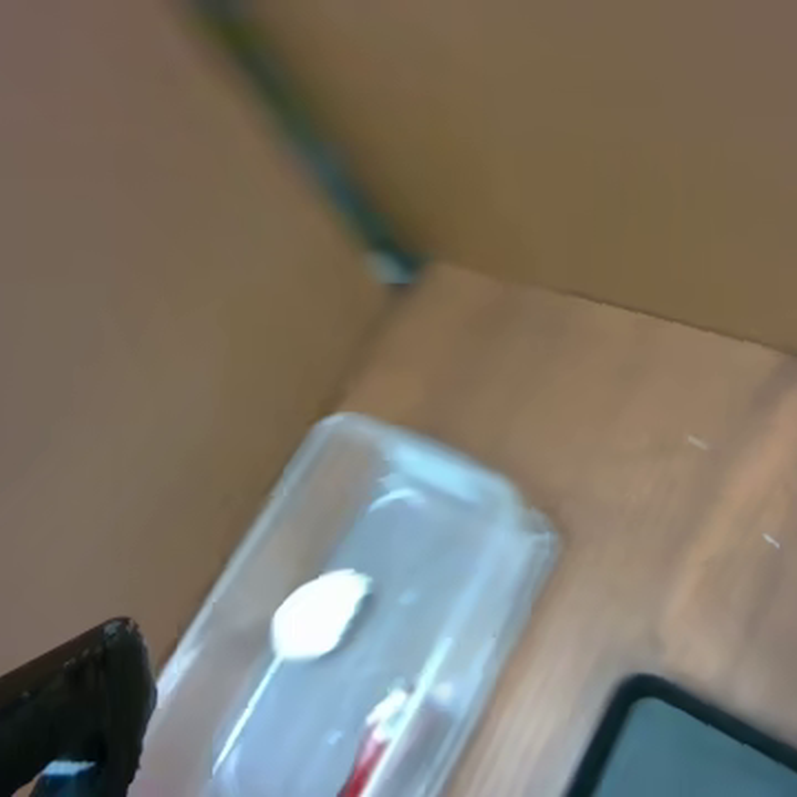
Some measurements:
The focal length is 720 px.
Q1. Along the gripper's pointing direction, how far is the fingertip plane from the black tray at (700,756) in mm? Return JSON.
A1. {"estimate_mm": 253}

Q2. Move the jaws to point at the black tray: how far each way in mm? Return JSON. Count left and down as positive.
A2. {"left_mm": -135, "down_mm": 332}

